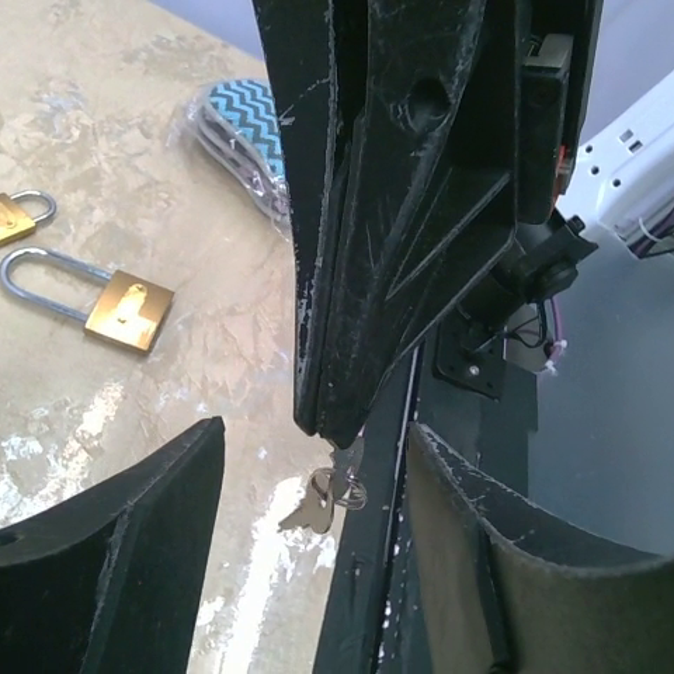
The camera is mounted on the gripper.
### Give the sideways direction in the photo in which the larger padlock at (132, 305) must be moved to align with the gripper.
right

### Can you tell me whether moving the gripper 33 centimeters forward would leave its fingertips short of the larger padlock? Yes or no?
no

